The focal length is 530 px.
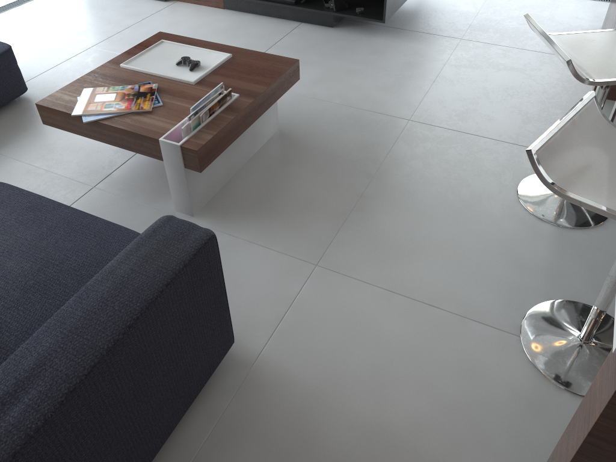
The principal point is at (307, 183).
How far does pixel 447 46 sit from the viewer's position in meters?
3.32

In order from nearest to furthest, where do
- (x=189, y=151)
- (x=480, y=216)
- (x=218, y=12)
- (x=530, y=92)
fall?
1. (x=189, y=151)
2. (x=480, y=216)
3. (x=530, y=92)
4. (x=218, y=12)

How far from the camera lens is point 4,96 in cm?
275

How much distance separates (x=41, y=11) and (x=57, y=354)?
359 cm

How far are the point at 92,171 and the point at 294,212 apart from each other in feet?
3.12

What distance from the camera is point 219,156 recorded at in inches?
85.2

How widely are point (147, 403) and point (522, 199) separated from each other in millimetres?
1604

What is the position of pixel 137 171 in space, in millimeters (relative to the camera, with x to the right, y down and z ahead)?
(-757, -55, 2358)

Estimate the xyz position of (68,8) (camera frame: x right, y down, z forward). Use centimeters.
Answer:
(-178, -131, 395)

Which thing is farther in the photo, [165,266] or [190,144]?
[190,144]

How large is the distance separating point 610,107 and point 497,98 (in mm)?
555

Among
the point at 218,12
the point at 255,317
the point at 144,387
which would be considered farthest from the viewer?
the point at 218,12

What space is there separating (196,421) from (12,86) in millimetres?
2151

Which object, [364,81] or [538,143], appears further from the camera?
[364,81]

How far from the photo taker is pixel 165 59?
2.45 metres

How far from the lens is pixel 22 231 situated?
1604 mm

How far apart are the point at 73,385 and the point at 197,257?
0.39 metres

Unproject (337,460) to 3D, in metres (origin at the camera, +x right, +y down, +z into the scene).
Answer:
(0.08, 0.71, 1.37)

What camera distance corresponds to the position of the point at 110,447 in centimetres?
115

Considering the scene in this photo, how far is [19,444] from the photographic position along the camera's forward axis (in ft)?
3.00

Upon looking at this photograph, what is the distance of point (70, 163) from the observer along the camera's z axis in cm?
241

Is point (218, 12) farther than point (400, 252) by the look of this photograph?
Yes

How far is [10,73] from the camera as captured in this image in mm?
2749
